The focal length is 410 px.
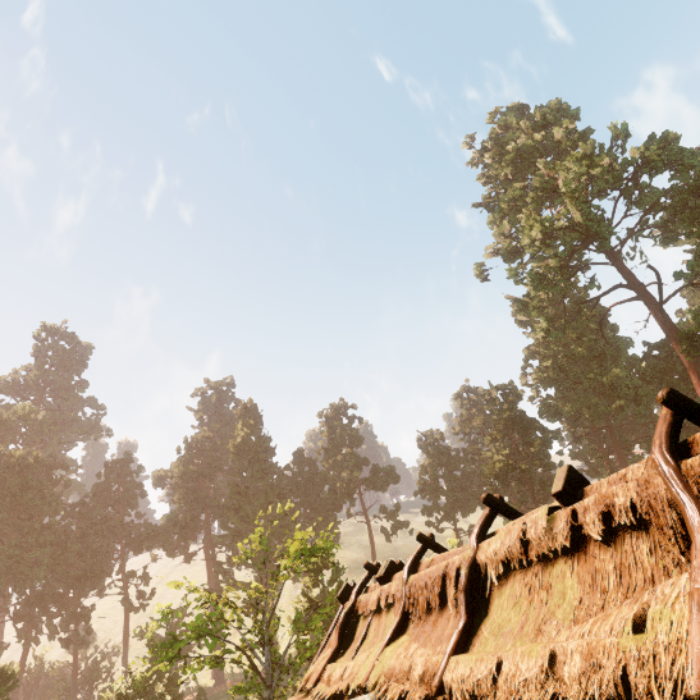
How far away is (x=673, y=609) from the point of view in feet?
6.72

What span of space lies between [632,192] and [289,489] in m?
48.4

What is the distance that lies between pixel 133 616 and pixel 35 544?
40481mm

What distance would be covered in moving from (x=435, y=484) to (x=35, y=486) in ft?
151

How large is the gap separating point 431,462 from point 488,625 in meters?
51.9

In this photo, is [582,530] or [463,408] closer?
[582,530]

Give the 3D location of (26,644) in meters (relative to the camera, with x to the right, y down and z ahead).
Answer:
(-33.10, 30.19, 40.52)

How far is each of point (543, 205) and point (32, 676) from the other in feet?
252

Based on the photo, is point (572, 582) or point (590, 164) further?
point (590, 164)

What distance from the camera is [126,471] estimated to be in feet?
180

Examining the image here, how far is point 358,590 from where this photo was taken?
23.3 ft

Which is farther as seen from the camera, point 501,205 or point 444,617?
point 501,205

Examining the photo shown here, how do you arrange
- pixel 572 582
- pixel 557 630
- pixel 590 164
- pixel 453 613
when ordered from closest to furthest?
pixel 557 630
pixel 572 582
pixel 453 613
pixel 590 164

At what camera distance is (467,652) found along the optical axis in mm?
3494

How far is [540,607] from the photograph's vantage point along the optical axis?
3137mm

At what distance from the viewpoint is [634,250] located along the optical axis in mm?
40620

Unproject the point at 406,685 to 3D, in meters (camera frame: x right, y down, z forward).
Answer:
(0.55, 3.27, 3.83)

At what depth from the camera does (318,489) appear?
53481 mm

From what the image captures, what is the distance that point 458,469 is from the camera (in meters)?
51.6

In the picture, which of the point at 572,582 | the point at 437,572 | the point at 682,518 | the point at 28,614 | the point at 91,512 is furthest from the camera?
the point at 91,512

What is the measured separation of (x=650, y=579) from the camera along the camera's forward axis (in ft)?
8.13

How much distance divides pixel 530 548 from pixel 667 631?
162 cm

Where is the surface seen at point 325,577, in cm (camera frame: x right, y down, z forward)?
(-457, 4320, 7532)
